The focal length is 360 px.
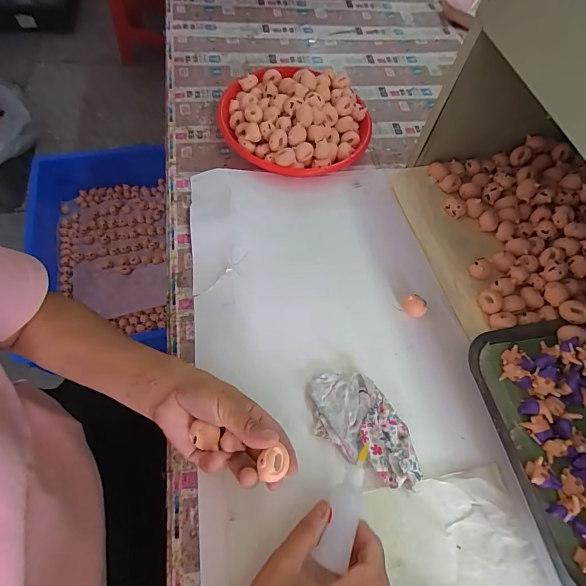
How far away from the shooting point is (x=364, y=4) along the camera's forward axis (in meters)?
0.755

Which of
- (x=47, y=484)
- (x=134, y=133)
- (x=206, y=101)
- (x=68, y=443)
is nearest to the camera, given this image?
(x=47, y=484)

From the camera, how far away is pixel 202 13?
0.715 meters

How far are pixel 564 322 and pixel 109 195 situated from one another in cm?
123.3

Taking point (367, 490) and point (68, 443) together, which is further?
point (68, 443)

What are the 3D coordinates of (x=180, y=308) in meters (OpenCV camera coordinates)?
(-0.138, 0.019, 0.437)

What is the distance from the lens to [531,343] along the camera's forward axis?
426 mm

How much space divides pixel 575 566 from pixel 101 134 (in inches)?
80.29

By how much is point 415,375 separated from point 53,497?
1.306 ft

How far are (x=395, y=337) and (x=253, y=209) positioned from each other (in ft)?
0.836

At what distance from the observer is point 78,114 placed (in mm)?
1674

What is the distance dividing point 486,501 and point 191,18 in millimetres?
932

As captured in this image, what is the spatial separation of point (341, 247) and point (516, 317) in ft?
0.759

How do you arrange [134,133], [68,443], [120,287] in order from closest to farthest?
1. [68,443]
2. [120,287]
3. [134,133]

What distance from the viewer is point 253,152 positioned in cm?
53.5

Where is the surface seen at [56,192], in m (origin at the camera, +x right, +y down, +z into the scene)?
(-0.727, -0.309, 1.096)

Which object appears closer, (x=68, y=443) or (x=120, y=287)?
(x=68, y=443)

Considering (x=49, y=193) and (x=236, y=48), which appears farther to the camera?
(x=49, y=193)

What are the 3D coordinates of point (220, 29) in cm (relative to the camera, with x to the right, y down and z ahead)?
(-14.3, -52.2, 70.5)

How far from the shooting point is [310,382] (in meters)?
0.399

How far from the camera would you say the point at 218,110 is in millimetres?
578

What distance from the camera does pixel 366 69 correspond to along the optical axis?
691 millimetres

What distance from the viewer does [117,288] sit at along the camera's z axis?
1.044 metres
